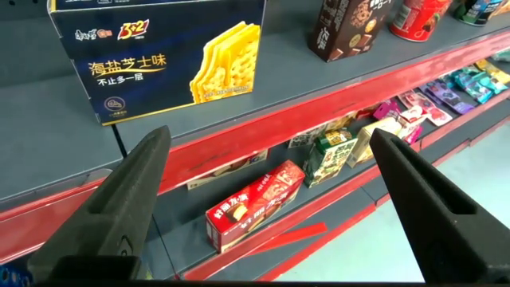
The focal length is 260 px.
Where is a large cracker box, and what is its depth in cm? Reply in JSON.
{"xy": [162, 53], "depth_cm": 21.3}
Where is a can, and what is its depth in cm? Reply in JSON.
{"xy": [420, 13], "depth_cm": 38.0}
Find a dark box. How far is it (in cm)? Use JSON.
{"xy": [351, 18], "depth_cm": 30.8}
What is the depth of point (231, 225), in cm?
49.6
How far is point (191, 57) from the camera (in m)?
0.227
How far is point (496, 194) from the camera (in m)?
1.459
